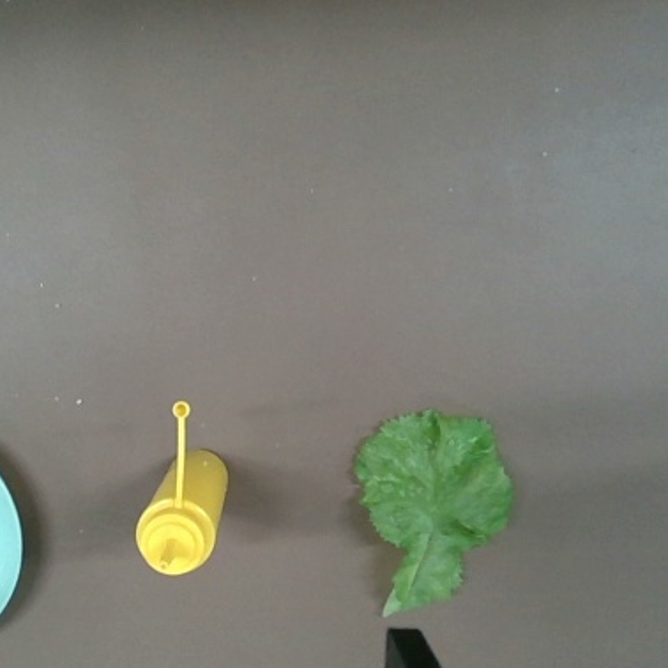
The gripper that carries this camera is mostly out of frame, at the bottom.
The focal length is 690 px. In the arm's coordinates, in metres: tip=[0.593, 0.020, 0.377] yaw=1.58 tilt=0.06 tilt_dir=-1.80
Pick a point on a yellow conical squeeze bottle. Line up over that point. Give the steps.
Yellow conical squeeze bottle: at (179, 525)
Where the gripper would land: (247, 418)
Error right in the image ≈ -0.034 m
Error up in the image ≈ -0.041 m
Image right, in the arm's axes = (cos(yaw), sin(yaw)) = (cos(1.58), sin(1.58)) = (-0.009, 1.000)
Image up, in the arm's axes = (-sin(yaw), cos(yaw)) = (-1.000, -0.009)
Move = error right × image right + error up × image up = -0.034 × (-0.009, 1.000) + (-0.041) × (-1.000, -0.009) = (0.041, -0.034) m
Target = tip + move = (0.593, 0.020) + (0.041, -0.034) = (0.634, -0.014) m
Length of the move = √(0.041² + (-0.034)²) = 0.053 m
Lined up already (within 0.02 m)? 0.053 ≥ 0.02, so no
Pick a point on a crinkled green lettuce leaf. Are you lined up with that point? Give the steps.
Crinkled green lettuce leaf: at (437, 493)
Where the gripper would land: (247, 418)
Error right in the image ≈ 0.147 m
Error up in the image ≈ -0.059 m
Image right, in the arm's axes = (cos(yaw), sin(yaw)) = (cos(1.58), sin(1.58)) = (-0.009, 1.000)
Image up, in the arm's axes = (-sin(yaw), cos(yaw)) = (-1.000, -0.009)
Move = error right × image right + error up × image up = 0.147 × (-0.009, 1.000) + (-0.059) × (-1.000, -0.009) = (0.058, 0.148) m
Target = tip + move = (0.593, 0.020) + (0.058, 0.148) = (0.651, 0.168) m
Length of the move = √(0.058² + 0.148²) = 0.159 m
Lined up (within 0.02 m)? 0.159 ≥ 0.02, so no
